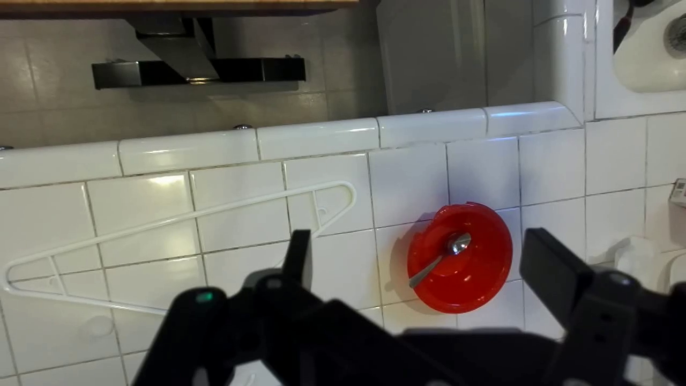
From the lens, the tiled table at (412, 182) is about 52.3 cm away.
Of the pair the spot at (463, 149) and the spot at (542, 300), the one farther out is the spot at (463, 149).
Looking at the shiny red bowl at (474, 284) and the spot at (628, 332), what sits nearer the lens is the spot at (628, 332).
